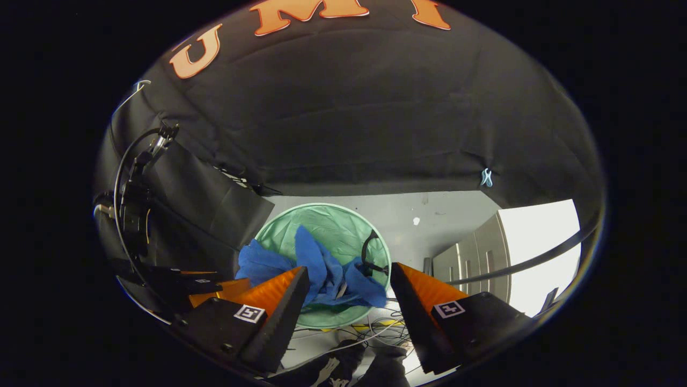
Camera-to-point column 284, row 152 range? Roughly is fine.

around 76 cm

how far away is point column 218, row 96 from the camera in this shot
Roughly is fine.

around 41 cm

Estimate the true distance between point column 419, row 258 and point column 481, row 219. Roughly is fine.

around 53 cm

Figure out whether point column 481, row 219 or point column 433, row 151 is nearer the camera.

point column 433, row 151

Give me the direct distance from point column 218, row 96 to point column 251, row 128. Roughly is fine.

around 24 cm

